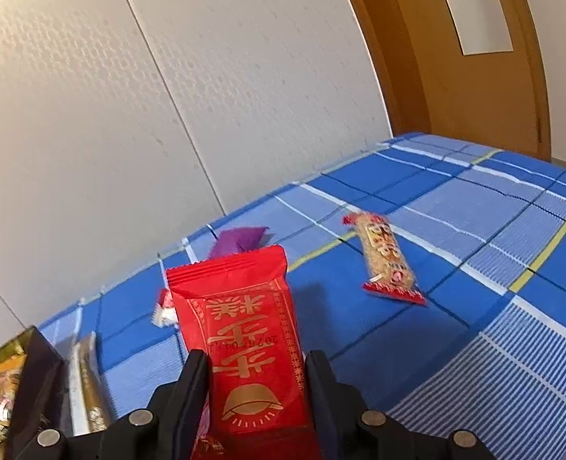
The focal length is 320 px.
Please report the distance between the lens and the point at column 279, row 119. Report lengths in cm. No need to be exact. 47cm, roughly.
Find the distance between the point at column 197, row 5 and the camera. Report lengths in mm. Depth: 362mm.
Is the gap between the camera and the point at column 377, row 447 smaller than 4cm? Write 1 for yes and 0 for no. 0
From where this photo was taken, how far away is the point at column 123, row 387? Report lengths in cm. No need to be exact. Roughly 21cm from the viewpoint.
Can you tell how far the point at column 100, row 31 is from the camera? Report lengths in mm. About 316mm from the camera.
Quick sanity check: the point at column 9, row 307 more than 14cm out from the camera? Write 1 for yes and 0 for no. 1
